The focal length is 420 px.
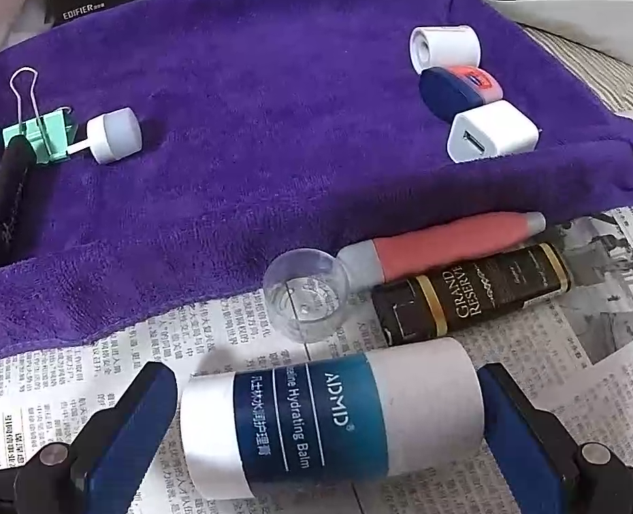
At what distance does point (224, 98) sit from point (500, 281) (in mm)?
160

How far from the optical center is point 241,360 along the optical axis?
13.6 centimetres

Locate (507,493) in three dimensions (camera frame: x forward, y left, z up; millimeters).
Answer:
(107, -60, -75)

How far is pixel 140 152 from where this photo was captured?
0.184 m

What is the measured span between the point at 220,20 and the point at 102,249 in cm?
19.7

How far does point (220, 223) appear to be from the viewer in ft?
0.393

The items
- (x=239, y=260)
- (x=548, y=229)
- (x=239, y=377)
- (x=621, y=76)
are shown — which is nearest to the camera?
(x=239, y=377)

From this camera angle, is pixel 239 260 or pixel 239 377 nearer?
pixel 239 377

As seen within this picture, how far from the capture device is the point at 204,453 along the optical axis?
8.9 cm

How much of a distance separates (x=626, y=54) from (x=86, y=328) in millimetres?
422

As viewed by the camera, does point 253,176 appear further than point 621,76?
No

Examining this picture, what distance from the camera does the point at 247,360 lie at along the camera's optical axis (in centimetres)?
13.6

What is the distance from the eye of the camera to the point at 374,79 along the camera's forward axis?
0.697 feet

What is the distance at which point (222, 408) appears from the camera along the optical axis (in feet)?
0.309

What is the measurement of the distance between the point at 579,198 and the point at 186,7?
254 mm

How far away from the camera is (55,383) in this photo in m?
0.129

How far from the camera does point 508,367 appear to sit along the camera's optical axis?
132 millimetres

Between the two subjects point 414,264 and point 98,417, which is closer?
point 98,417

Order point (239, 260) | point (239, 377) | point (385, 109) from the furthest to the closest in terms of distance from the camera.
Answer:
point (385, 109)
point (239, 260)
point (239, 377)

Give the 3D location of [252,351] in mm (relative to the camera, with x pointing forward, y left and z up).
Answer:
(138, 21, -32)

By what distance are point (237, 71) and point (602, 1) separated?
0.284 meters

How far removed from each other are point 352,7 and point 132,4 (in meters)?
0.149

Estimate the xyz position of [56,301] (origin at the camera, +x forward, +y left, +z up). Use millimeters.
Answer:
(119, 86, -15)
